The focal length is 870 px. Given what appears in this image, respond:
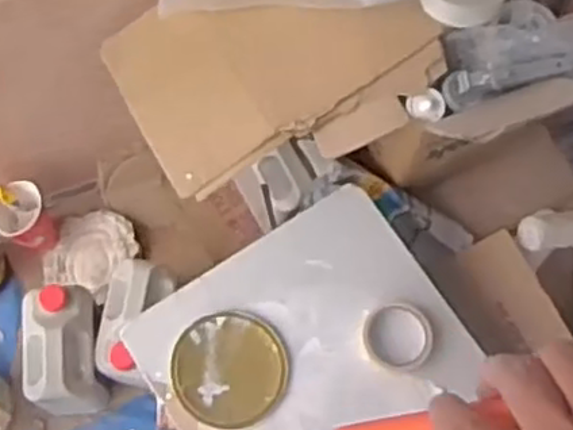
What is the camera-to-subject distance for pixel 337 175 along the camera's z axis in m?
1.303

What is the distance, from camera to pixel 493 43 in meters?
1.155

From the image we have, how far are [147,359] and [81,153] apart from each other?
476 millimetres

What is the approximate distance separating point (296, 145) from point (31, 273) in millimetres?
540

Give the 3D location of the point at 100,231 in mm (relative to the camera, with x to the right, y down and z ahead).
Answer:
(-327, 30, 1514)

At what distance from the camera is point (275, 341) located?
117.8 cm

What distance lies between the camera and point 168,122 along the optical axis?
1174 mm

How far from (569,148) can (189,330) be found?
817 millimetres

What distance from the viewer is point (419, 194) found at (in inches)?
55.04

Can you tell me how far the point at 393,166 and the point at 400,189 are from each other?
43mm

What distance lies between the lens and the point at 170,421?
3.796ft

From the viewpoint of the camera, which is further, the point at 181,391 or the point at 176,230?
the point at 176,230

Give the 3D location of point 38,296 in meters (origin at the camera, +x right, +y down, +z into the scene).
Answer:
(-0.378, 0.125, 1.311)

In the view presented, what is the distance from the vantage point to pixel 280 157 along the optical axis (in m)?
1.381

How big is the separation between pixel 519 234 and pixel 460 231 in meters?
0.090

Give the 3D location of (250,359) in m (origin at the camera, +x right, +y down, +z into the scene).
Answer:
(-0.049, 0.194, 1.171)

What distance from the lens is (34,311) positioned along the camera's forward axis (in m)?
1.286

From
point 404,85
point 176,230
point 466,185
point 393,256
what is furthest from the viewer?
point 176,230

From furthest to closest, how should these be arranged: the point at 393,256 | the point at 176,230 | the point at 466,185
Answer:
the point at 176,230, the point at 466,185, the point at 393,256

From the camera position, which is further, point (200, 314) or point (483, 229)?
point (483, 229)

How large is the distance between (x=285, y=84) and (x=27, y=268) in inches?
24.77

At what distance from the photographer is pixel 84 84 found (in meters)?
1.402

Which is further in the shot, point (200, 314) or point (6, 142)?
point (6, 142)
